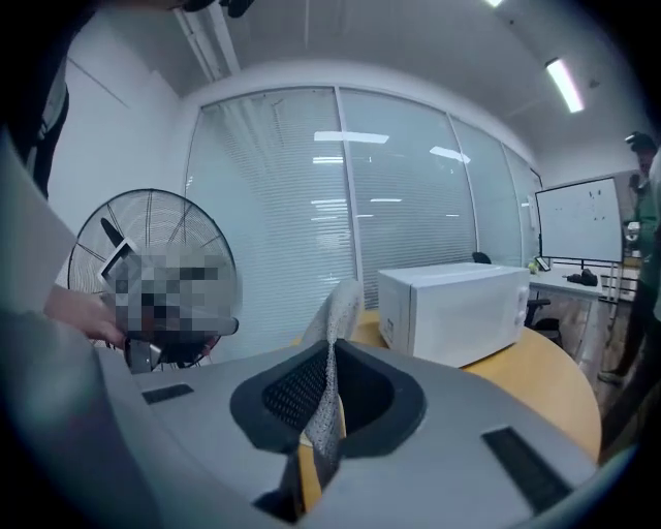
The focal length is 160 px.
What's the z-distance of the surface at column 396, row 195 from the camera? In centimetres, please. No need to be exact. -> 94 cm.
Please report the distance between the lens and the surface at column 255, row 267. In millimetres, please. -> 869 mm.
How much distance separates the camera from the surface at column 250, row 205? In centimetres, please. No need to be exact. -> 84 cm.
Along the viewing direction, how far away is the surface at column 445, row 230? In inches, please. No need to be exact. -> 39 in.
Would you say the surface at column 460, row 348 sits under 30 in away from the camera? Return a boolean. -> True
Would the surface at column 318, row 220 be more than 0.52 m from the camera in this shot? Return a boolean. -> True
